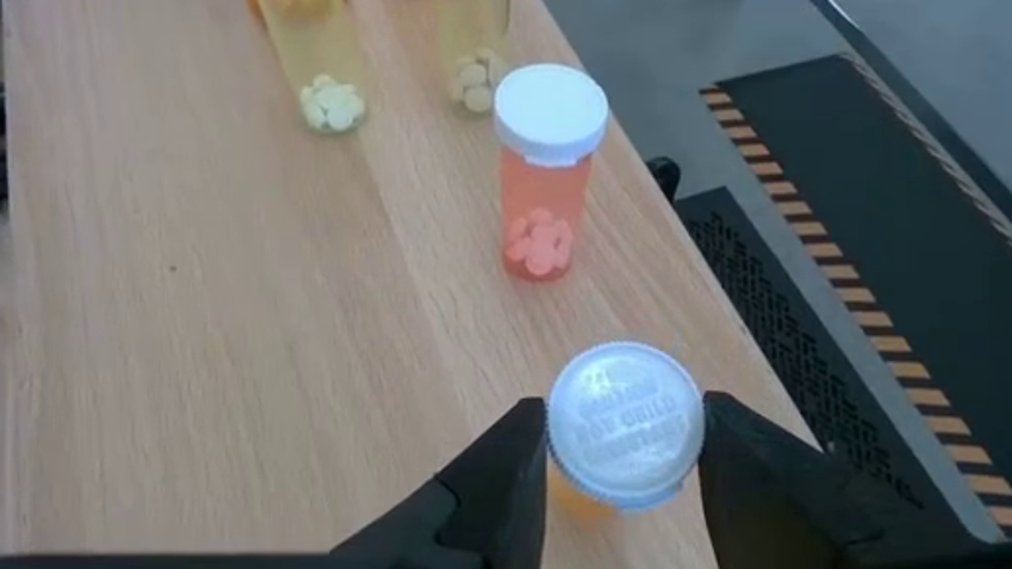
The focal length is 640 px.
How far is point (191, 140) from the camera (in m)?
0.21
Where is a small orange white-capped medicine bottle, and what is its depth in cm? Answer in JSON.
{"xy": [552, 106], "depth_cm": 14.7}
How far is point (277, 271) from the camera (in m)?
0.19
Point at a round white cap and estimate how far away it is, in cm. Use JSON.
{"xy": [624, 397], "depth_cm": 10.4}
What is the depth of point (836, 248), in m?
1.42
